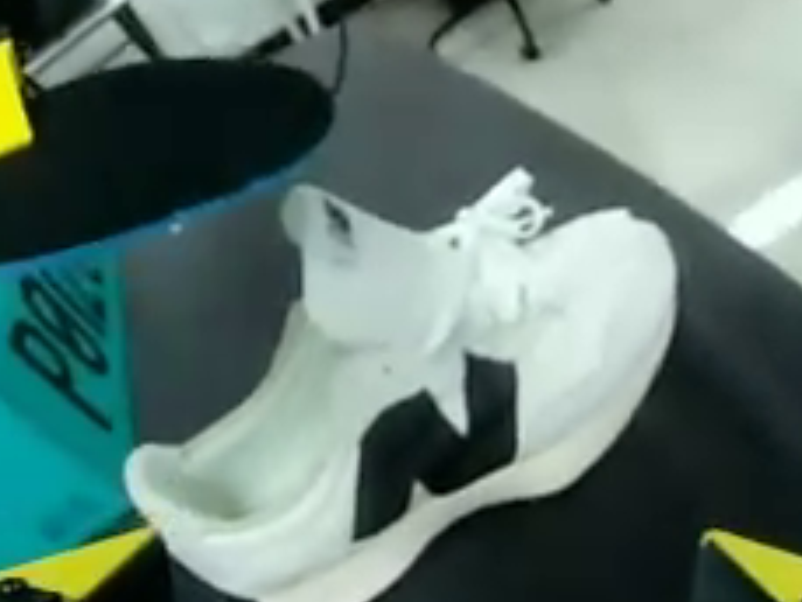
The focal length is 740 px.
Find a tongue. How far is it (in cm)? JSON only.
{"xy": [383, 285], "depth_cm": 30.1}
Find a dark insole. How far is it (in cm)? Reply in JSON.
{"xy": [141, 145], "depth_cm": 21.6}
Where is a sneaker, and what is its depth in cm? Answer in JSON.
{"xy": [471, 362], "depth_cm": 32.7}
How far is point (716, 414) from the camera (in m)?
0.332
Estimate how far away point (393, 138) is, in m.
0.660
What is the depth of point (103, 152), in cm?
21.3
